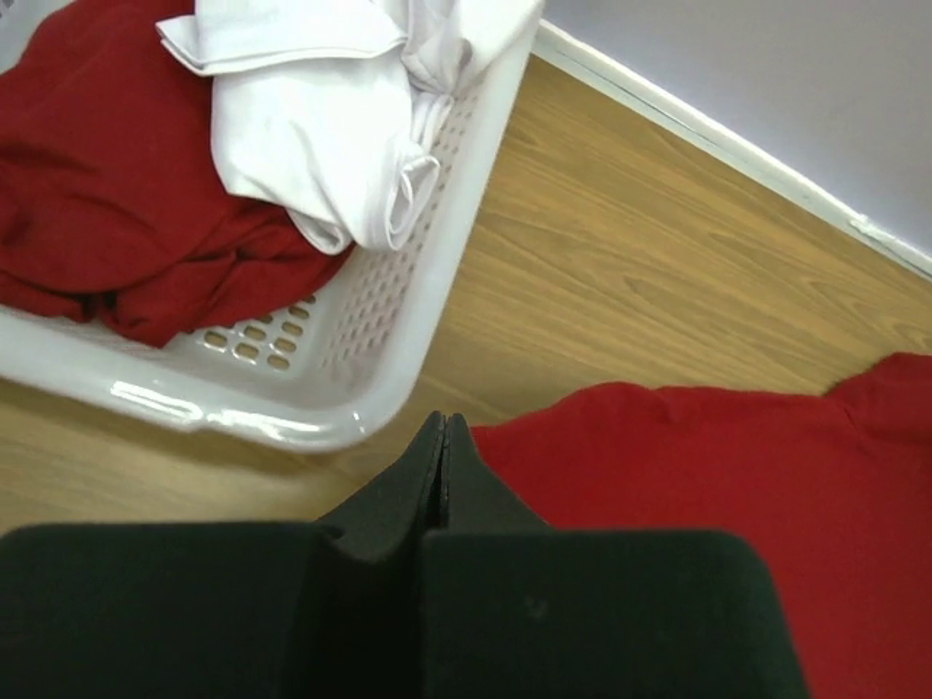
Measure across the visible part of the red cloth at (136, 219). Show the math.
Physical size ~ 15.5 cm
Edge pixels: (30, 42), (201, 327)
Size in the image = sqrt((201 - 30)**2 + (327 - 42)**2) = 332 px
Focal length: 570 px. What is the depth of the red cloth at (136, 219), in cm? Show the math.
Depth = focal length * physical size / size in the image = 570 * 15.5 / 332 = 26.6 cm
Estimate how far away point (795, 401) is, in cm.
39.8
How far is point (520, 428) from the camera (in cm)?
31.0
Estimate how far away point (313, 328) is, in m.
0.297
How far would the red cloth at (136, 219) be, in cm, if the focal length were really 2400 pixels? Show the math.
Depth = focal length * physical size / size in the image = 2400 * 15.5 / 332 = 112.0 cm
